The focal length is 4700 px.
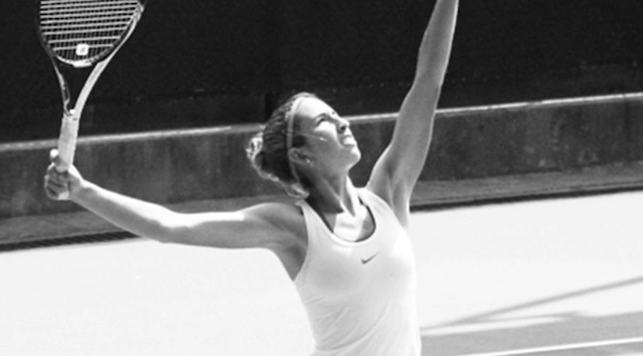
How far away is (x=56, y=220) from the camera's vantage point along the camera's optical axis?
2600 centimetres

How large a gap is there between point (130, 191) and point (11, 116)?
0.80 metres

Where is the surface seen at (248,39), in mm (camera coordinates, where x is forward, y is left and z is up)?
(27430, 428, 807)

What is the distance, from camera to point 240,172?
2719cm

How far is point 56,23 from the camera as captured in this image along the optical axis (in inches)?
573

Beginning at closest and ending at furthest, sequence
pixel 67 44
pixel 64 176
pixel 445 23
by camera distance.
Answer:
pixel 64 176
pixel 445 23
pixel 67 44

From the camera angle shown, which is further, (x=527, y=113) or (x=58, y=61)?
(x=527, y=113)

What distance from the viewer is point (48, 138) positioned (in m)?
26.8

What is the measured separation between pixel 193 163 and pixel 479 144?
7.47ft

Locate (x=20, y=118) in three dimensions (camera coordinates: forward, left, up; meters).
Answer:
(26.49, 1.70, 0.33)

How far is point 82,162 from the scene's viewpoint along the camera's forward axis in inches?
1030

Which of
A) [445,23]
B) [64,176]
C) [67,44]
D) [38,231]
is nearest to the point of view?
[64,176]

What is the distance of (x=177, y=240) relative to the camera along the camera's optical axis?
10.9 metres

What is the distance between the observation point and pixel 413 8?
92.4 feet

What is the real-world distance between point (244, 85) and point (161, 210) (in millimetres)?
16640

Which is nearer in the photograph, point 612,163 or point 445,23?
point 445,23

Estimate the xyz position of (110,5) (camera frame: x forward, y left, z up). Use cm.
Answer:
(1449, 65, 53)

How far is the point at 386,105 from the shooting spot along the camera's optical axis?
93.3 ft

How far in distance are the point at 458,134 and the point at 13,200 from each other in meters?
3.47

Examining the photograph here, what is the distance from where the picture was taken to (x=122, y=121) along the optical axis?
27180 mm

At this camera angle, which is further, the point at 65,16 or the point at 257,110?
the point at 257,110

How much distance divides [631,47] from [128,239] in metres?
5.50

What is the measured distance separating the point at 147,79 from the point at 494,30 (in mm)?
2748
